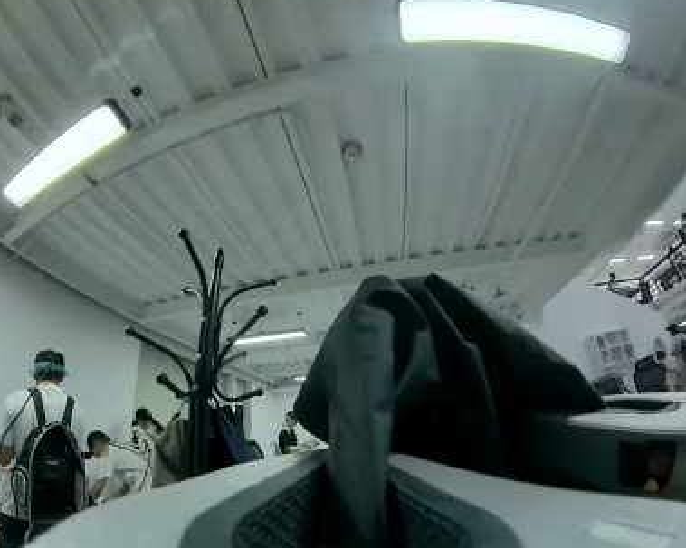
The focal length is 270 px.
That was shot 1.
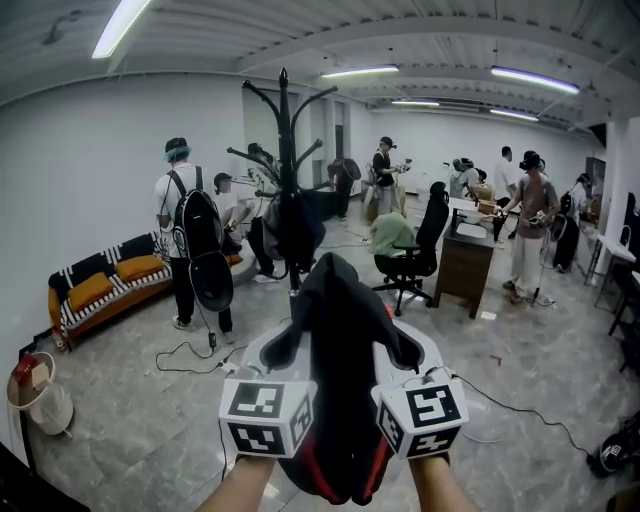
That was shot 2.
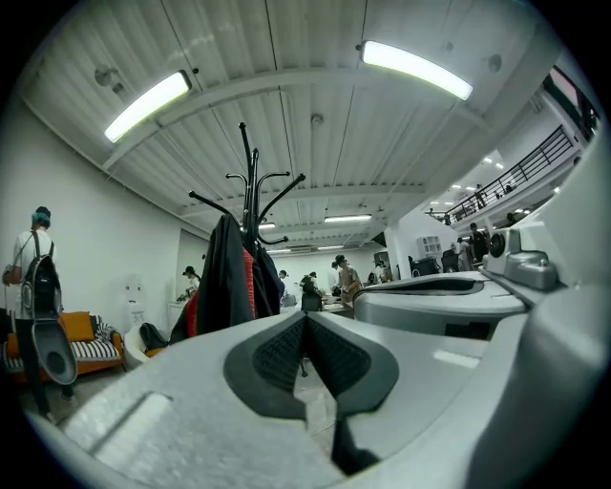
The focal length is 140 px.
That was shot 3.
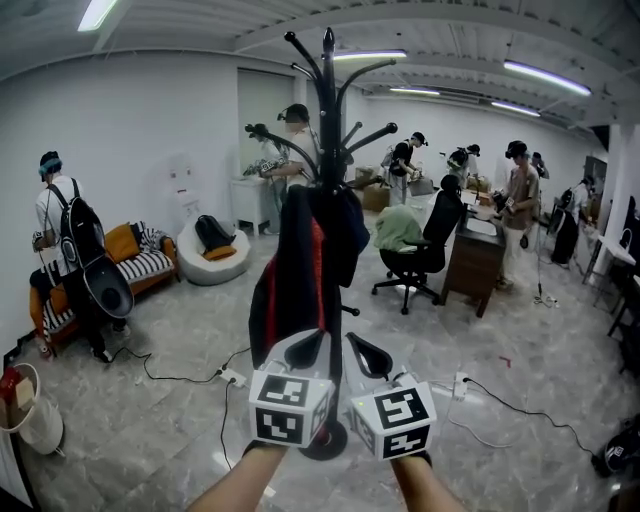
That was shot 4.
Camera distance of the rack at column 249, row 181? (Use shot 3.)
0.46 meters
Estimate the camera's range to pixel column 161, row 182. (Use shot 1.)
1.76 meters
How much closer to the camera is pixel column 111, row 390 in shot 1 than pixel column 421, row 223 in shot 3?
1.93 meters
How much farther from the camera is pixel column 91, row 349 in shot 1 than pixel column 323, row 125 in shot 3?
1.02 meters
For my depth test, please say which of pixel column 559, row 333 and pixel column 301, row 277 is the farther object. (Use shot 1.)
pixel column 559, row 333
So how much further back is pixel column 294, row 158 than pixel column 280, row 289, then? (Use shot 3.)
1.50 meters
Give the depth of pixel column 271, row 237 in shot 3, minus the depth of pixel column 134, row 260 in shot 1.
1.94 meters
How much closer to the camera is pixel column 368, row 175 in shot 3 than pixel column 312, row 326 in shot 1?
1.92 meters
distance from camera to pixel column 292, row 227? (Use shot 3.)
4.40 meters
